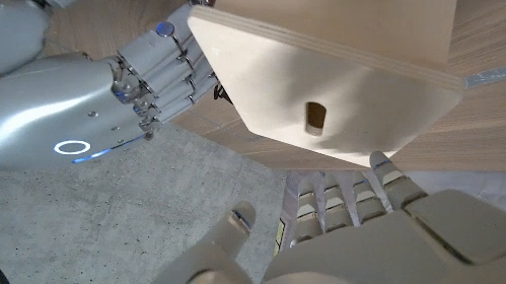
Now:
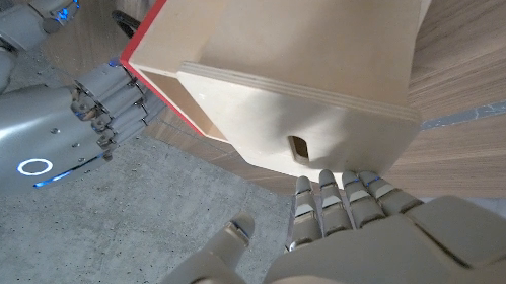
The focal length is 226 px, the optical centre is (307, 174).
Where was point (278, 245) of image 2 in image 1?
[273, 219]
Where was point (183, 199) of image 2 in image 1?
[177, 172]
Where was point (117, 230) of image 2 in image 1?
[112, 203]
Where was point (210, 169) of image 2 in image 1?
[203, 143]
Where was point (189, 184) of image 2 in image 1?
[182, 157]
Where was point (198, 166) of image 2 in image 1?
[191, 140]
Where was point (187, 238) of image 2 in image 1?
[182, 211]
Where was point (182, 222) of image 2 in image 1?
[177, 195]
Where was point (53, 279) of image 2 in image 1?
[51, 249]
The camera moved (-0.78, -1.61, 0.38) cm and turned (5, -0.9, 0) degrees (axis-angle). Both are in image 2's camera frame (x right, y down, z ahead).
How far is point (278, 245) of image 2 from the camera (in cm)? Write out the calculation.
Same point in image 1: (273, 219)
Lens distortion: small, but non-square pixels can throw off triangulation
Depth: about 91.2 cm
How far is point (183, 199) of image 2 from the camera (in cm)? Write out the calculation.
Same point in image 1: (177, 172)
Lens distortion: small
With the camera's turn undone = (177, 172) rotated by (-5, 0.9, 0) degrees = (181, 192)
Shift in y = 192 - 199 = -7 px, too small to triangulate
Depth: about 78.7 cm
